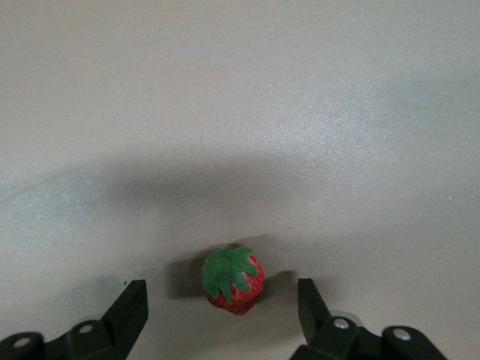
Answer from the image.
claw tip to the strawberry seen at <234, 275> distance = 1.0 inches.
